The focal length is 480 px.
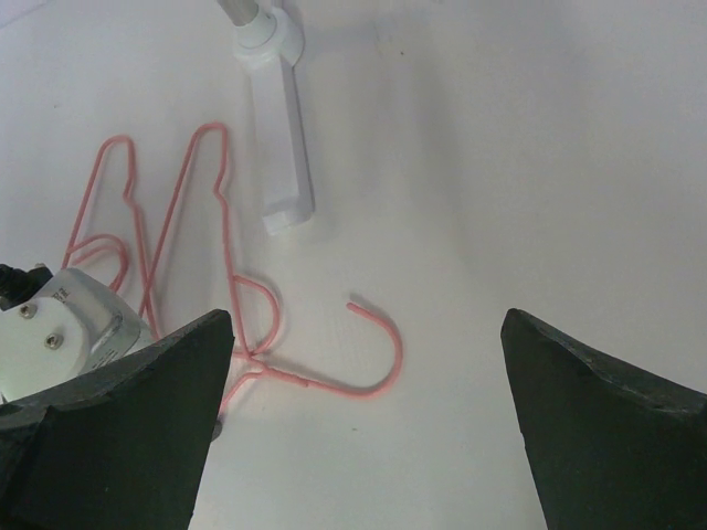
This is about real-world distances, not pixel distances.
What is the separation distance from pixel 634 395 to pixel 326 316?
0.250 metres

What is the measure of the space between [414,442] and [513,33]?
28.6 centimetres

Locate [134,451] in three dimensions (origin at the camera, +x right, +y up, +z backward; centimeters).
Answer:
(-4.0, -3.4, -8.9)

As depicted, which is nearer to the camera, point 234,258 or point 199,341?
point 199,341

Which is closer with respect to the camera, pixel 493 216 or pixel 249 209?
pixel 493 216

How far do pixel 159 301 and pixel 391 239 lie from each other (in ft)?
0.623

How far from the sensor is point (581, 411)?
9.3cm

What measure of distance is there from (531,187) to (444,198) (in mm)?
55

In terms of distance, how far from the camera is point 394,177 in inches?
13.10

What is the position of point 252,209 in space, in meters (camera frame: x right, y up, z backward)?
(-0.077, 0.043, -0.369)

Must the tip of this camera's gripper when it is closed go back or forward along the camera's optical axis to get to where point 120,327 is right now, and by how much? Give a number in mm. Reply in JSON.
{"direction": "forward", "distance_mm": 41}

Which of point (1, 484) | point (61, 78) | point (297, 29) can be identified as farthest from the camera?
point (61, 78)

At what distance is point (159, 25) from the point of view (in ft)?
1.590

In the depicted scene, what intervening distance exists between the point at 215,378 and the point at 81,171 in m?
0.409

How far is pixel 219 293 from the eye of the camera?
356mm

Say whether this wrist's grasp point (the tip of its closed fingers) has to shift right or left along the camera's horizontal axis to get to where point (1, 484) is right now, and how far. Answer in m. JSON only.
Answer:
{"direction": "left", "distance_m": 0.046}

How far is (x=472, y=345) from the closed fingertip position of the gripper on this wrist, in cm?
14.9

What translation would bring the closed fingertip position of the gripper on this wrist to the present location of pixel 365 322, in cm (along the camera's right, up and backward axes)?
(0.3, -2.0, -15.9)

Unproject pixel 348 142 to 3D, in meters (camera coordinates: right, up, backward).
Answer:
(-0.003, 0.091, -0.356)

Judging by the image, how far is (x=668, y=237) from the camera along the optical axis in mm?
258

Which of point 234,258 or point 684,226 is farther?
point 234,258

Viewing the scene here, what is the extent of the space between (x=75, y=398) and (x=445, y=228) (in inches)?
10.00

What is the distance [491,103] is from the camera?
12.73 inches

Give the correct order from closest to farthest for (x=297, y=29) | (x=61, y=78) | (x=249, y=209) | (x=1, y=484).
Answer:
(x=1, y=484)
(x=249, y=209)
(x=297, y=29)
(x=61, y=78)

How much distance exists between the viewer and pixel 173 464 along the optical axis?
0.105 meters

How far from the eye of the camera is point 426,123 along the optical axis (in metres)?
0.337

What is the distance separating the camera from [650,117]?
282 millimetres
